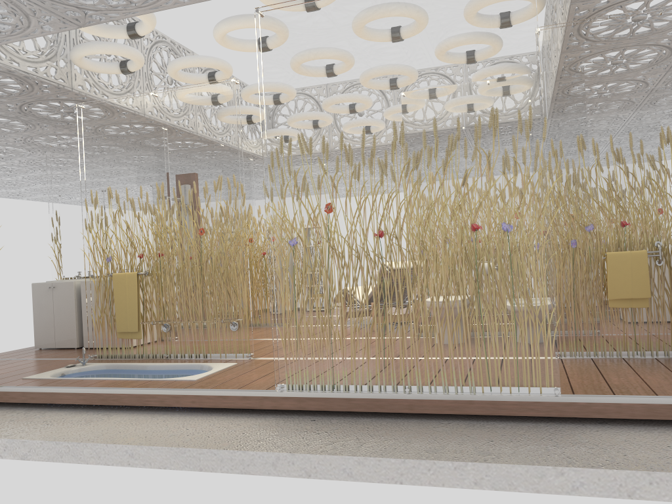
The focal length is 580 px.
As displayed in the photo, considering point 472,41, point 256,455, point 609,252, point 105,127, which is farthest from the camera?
point 105,127

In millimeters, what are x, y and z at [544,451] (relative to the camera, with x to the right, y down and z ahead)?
(1058, 1015, 2955)

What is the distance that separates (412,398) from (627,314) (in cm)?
192

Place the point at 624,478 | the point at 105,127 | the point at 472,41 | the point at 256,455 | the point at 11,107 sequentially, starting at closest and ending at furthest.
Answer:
the point at 624,478
the point at 256,455
the point at 472,41
the point at 105,127
the point at 11,107

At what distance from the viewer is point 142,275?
570 cm

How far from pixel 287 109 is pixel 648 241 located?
2837mm

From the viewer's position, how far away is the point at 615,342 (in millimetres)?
4417

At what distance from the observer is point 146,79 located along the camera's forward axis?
7359mm

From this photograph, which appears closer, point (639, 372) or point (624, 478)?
point (624, 478)

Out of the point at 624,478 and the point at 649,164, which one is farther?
the point at 649,164

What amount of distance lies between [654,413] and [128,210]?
4.75m

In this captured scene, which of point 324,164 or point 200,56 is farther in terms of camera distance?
point 200,56

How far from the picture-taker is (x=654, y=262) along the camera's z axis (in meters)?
4.33

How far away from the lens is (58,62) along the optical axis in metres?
5.93

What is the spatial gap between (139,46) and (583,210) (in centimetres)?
562

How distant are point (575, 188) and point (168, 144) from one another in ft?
12.1

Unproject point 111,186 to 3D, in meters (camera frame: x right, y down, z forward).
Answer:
(-2.24, -0.65, 5.81)

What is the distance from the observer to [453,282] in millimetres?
3555

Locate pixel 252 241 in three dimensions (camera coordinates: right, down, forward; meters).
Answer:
(-1.15, -0.14, 8.09)

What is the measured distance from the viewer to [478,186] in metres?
3.51

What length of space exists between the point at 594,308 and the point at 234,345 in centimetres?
310

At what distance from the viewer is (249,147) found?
26.6ft

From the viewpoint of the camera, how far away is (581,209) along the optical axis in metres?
4.49
